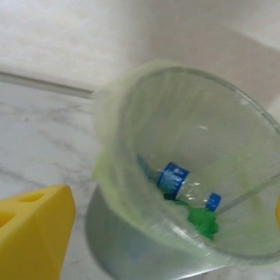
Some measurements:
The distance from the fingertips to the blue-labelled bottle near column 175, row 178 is 38.0 centimetres.
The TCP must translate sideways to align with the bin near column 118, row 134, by 5.4 centimetres left.
